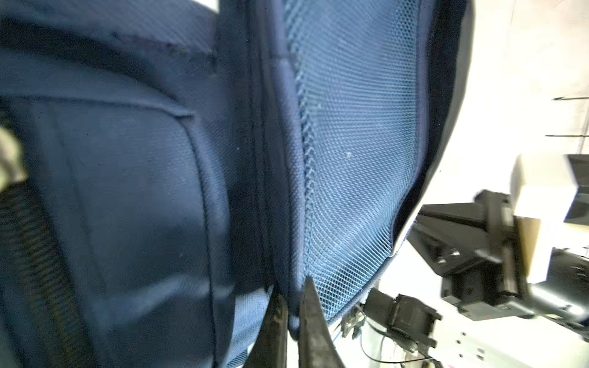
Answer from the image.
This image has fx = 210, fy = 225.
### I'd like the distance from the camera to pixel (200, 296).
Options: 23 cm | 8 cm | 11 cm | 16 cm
8 cm

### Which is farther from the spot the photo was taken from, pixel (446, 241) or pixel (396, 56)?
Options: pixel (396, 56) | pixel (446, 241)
pixel (446, 241)

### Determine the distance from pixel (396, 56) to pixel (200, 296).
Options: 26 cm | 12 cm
12 cm

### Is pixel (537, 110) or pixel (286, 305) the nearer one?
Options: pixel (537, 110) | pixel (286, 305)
pixel (286, 305)

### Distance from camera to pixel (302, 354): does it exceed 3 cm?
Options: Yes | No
Yes

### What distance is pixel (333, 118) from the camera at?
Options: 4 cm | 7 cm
7 cm

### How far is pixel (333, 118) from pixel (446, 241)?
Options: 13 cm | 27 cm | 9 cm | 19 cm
19 cm

